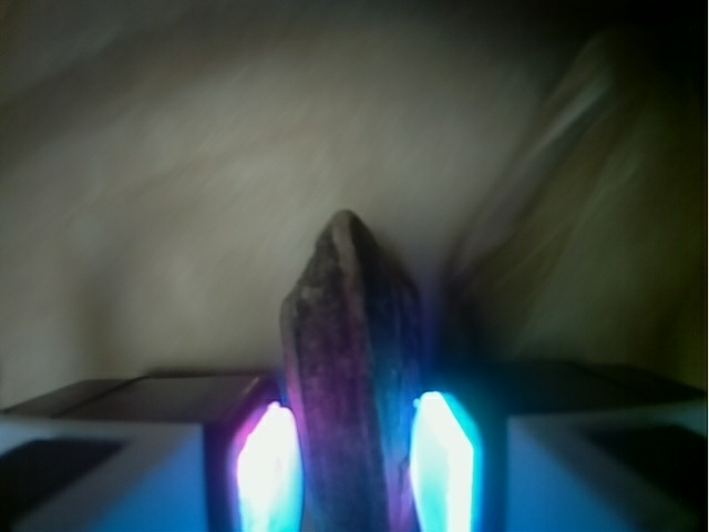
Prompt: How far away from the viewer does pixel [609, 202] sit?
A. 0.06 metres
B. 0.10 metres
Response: A

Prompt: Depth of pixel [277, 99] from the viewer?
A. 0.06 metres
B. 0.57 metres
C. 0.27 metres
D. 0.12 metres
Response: A

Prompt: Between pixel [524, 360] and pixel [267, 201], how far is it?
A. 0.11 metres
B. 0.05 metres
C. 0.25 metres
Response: B

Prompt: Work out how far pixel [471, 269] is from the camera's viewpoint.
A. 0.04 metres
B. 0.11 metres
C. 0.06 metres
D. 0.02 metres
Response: C

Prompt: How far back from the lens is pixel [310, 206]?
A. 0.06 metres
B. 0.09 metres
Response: A

